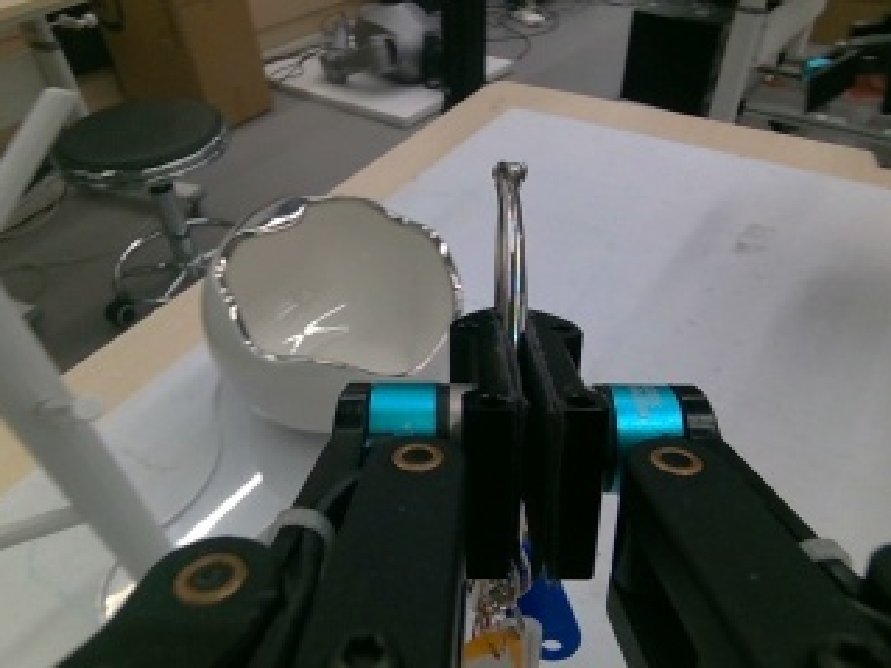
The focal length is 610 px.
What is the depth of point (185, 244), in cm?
137.7
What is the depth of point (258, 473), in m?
0.32
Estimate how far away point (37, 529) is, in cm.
21.6
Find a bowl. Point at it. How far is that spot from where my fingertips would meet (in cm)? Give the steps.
Where the fingertips would meet: at (501, 372), depth ~ 11.4 cm
Bowl: at (333, 283), depth ~ 36.5 cm
Forward = object depth - fingertip depth = 36.5 - 11.4 = 25.1 cm
Right of the fingertips ~ -8.0 cm
Down from the fingertips ~ -3.7 cm
Distance = sqrt(forward**2 + right**2 + down**2) = sqrt(25.1**2 + (-8.0)**2 + (-3.7)**2) = 26.6 cm
